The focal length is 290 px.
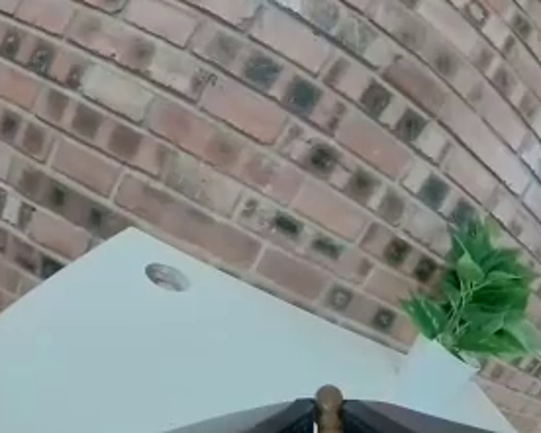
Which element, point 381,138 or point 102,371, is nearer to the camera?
point 102,371

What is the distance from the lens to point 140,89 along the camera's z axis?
16.03 inches

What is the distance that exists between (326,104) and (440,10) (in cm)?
25.2

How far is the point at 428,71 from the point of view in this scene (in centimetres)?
40.7

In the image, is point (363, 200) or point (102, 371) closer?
point (102, 371)

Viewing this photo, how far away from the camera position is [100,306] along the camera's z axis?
0.259 m

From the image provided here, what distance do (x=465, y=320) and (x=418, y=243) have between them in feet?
0.513

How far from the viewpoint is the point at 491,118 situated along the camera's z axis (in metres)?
0.421

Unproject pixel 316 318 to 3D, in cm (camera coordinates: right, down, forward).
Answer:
(7.6, 17.2, 47.5)

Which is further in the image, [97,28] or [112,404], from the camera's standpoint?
[97,28]

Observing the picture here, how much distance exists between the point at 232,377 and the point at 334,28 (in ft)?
1.524

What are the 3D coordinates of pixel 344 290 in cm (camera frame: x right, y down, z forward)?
(12.3, 12.5, 47.6)

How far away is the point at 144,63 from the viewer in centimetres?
40.0

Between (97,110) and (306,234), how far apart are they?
1.187 ft

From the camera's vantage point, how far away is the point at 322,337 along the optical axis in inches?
16.49

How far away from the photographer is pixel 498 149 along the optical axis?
1.415 ft

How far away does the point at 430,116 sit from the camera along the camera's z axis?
42.1 centimetres
